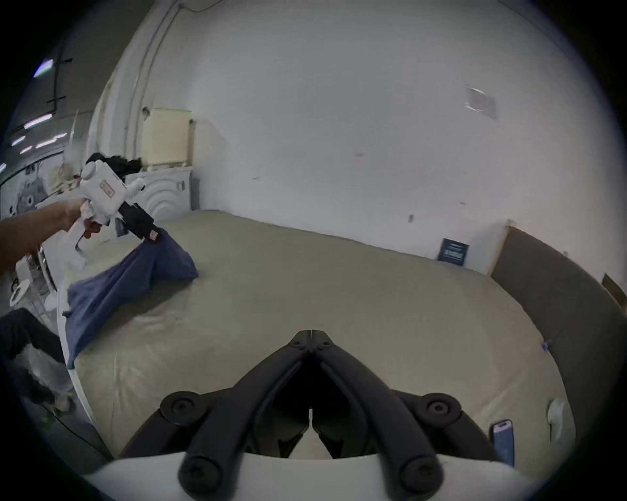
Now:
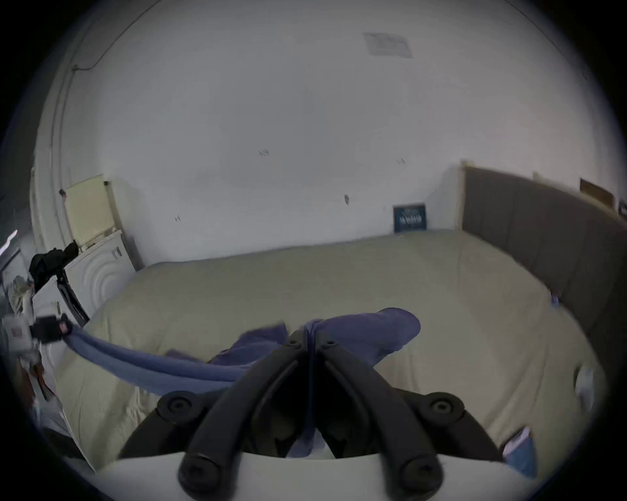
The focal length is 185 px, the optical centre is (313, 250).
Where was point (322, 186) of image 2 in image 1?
[396, 200]
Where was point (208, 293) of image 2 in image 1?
[278, 249]
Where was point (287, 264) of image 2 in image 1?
[349, 251]
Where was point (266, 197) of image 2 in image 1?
[347, 191]
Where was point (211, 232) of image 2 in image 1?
[285, 202]
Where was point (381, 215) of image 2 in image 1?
[432, 242]
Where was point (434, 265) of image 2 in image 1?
[464, 291]
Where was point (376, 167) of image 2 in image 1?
[441, 202]
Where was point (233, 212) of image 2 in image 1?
[313, 193]
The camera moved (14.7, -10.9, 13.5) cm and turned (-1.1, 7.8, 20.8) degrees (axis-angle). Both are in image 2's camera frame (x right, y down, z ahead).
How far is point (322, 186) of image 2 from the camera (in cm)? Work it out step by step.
Same point in image 1: (396, 200)
Lens distortion: too large to triangulate
Estimated depth ≈ 80.7 cm
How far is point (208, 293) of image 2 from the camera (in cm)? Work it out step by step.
Same point in image 1: (278, 249)
Lens distortion: too large to triangulate
Estimated depth ≈ 61.1 cm
